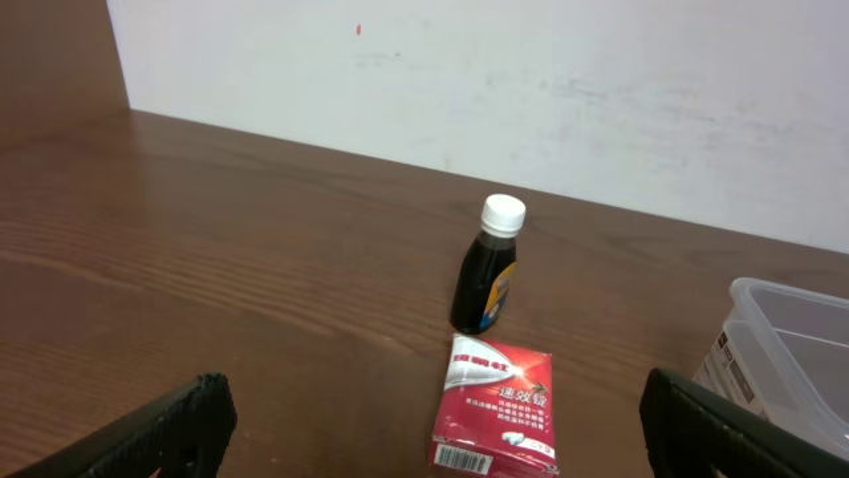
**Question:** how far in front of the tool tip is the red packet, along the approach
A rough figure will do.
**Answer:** Roughly 10 cm.

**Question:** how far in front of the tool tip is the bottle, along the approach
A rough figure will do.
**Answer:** Roughly 21 cm.

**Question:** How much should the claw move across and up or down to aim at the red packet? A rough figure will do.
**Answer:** 4 cm to the right and 13 cm down.

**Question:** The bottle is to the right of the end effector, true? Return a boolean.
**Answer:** True

